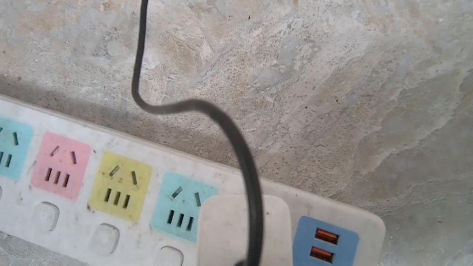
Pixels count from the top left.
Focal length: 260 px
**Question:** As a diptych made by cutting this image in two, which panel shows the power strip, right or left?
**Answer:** Left

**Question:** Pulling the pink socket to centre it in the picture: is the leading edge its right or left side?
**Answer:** Right

